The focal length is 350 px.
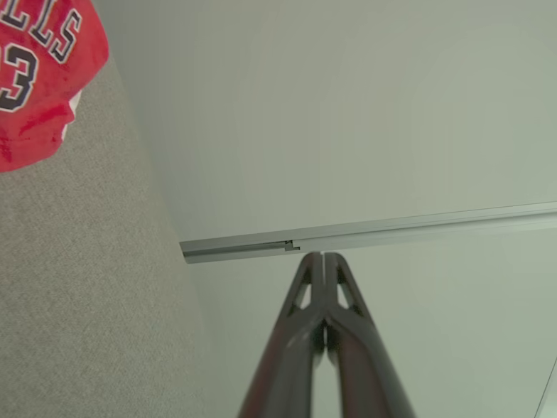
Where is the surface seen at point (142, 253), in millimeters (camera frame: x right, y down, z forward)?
(-126, 42, 349)

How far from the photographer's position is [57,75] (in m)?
0.194

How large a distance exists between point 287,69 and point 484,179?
404mm

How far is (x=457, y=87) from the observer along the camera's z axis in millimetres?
535

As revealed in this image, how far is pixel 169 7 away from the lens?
535mm

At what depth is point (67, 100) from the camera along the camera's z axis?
0.751 ft

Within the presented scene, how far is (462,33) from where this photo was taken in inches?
19.67

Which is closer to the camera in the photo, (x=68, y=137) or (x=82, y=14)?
(x=82, y=14)

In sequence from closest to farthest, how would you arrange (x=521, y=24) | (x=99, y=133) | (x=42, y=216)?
1. (x=42, y=216)
2. (x=99, y=133)
3. (x=521, y=24)

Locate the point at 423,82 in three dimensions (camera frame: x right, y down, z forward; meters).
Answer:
(0.231, -0.204, 0.539)

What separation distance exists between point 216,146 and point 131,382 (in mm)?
411

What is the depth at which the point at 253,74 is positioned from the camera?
56.6 centimetres

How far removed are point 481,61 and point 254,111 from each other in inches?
14.63

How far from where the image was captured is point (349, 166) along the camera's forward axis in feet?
2.027

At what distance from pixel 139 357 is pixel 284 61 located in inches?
17.54

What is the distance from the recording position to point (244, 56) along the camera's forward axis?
1.820 feet

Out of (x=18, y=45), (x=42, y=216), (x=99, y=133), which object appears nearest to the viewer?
(x=18, y=45)

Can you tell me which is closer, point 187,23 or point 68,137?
point 68,137

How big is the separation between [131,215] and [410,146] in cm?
45.4

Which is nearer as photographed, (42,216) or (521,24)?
(42,216)

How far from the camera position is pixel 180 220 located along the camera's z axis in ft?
2.321

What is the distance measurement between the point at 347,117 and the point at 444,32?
0.194 m

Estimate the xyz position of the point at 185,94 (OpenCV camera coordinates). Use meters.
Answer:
(-0.148, -0.184, 0.592)
